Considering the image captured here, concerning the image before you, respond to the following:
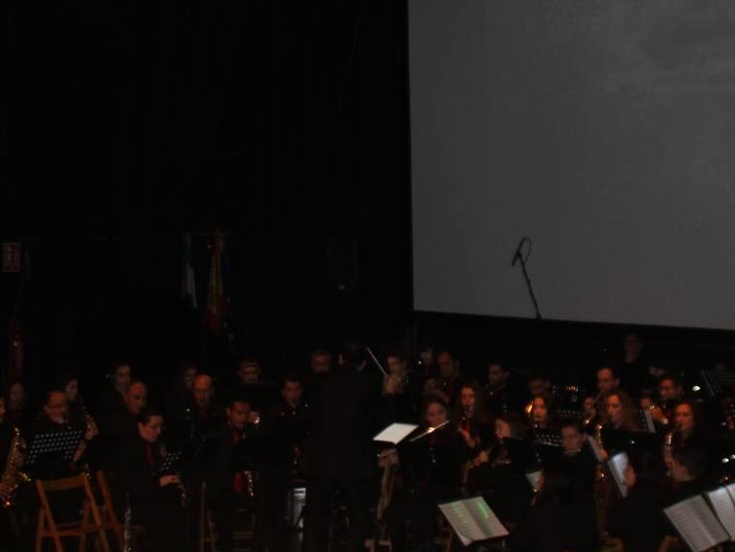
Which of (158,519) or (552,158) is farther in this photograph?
(552,158)

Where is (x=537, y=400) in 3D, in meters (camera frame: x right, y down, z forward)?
(1.34, 0.97, 11.86)

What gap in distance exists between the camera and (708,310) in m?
14.2

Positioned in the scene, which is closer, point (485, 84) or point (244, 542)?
point (244, 542)

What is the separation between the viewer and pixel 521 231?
15708 mm

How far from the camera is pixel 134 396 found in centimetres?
1175

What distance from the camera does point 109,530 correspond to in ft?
39.0

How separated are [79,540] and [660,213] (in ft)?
21.0

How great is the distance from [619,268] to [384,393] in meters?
3.47

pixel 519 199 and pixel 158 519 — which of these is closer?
pixel 158 519

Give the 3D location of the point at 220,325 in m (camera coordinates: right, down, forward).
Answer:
(-1.55, 0.52, 16.01)

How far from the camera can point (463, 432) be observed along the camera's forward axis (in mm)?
10926

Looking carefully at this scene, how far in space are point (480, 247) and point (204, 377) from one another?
15.5 feet

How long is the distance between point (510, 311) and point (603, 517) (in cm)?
655

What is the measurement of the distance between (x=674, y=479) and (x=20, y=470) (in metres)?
4.84

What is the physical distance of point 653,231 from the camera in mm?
14644

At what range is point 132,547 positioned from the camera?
11644 millimetres

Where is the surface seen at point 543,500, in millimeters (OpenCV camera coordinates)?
(992, 1267, 8530)

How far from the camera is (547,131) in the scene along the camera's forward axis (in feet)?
50.4

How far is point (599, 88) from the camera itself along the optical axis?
49.1 ft

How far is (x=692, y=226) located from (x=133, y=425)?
569cm
